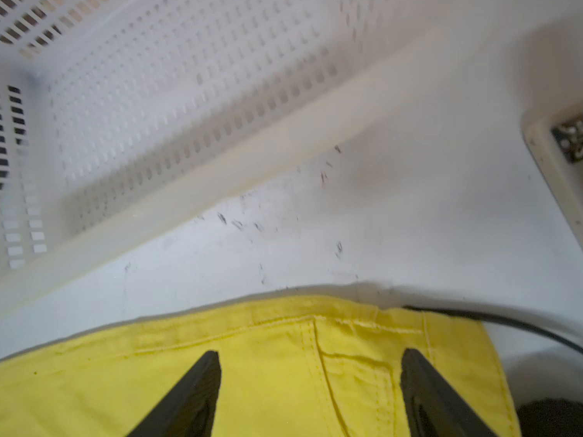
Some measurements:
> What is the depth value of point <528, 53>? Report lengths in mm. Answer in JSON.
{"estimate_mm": 145}
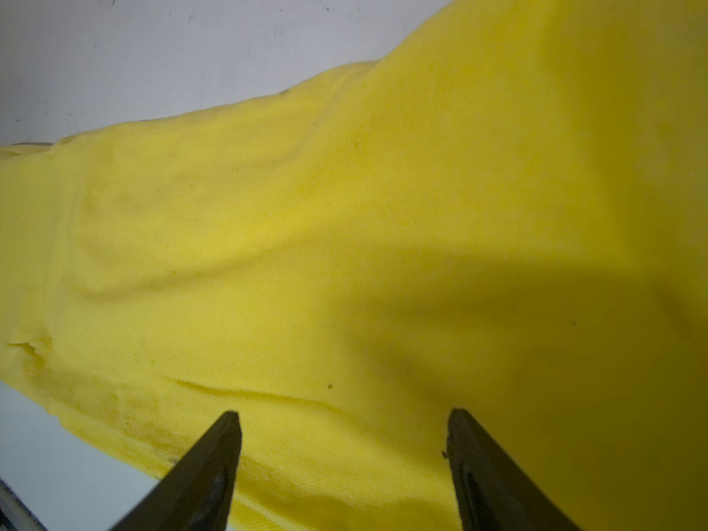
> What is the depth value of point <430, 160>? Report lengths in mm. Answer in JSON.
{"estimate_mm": 134}
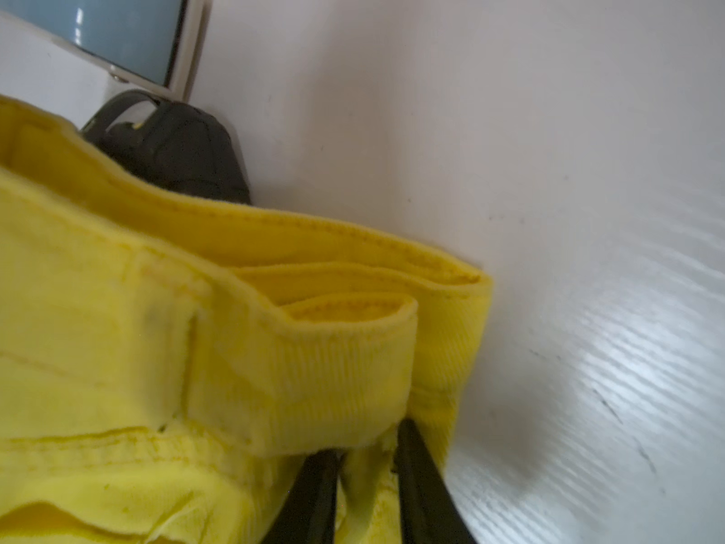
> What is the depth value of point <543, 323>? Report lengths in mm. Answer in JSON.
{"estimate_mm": 82}
